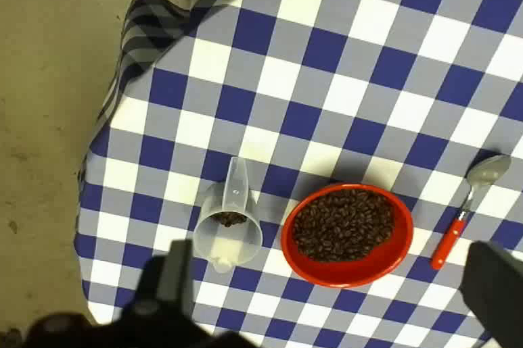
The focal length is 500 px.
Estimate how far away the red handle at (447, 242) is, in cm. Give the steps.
Actual size ≈ 8.1 cm
Opposite edges: (433, 268), (460, 219)
Size in pixels = √((460 − 433)² + (268 − 219)²) = 56 px
Depth = focal length × actual size ÷ size in pixels = 500 × 8.1 ÷ 56 = 72.3 cm
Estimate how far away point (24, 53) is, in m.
1.360
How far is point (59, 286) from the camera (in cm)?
181.0
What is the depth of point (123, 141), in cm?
63.2
